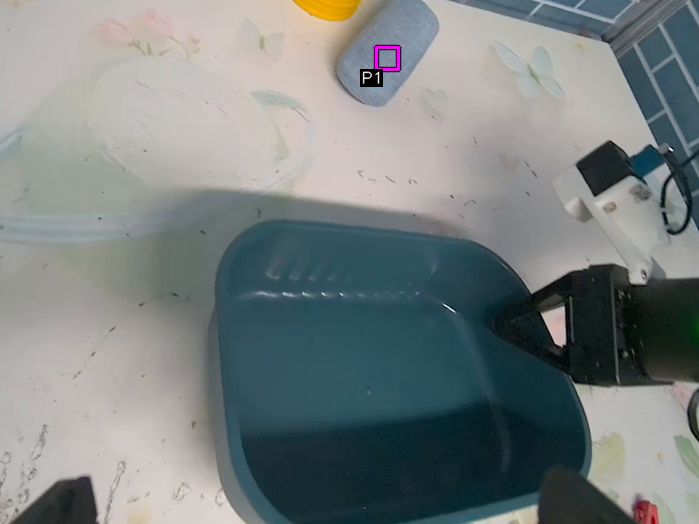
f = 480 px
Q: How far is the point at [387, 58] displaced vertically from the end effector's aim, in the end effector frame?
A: up 4 millimetres
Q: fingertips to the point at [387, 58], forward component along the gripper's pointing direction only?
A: approximately 399 millimetres
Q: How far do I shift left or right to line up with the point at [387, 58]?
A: right 66 millimetres
